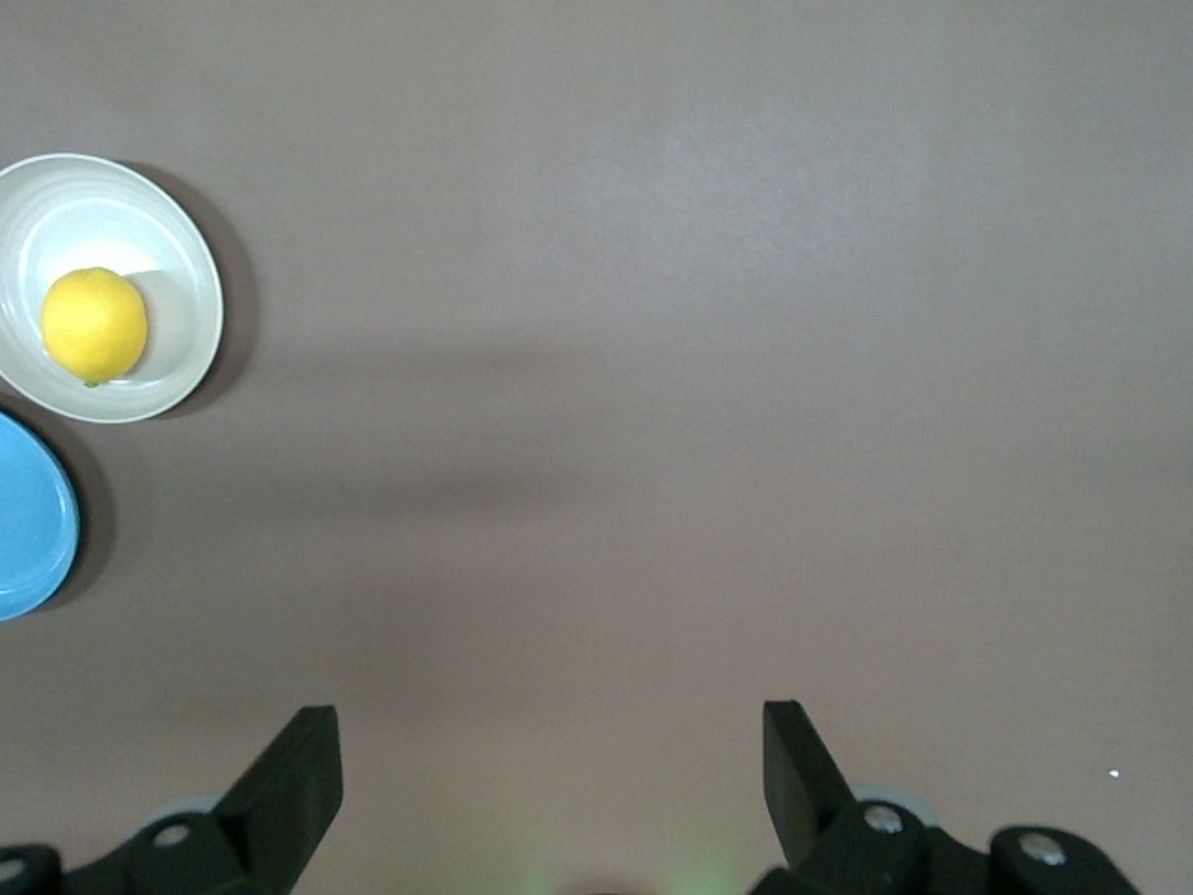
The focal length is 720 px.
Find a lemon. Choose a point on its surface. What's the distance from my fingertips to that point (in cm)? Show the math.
Where the fingertips would meet: at (553, 713), depth ≈ 16.4 cm
Lemon: at (94, 312), depth ≈ 50.4 cm
Forward = object depth − fingertip depth = 50.4 − 16.4 = 34.0 cm
Right of the fingertips ≈ -34.7 cm
Down from the fingertips ≈ -15.7 cm
Straight-line distance = √(forward² + right² + down²) = √(34.0² + (-34.7)² + (-15.7)²) = 51.1 cm
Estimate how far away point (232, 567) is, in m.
0.618
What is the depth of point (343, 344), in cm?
57.0
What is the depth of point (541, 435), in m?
0.588
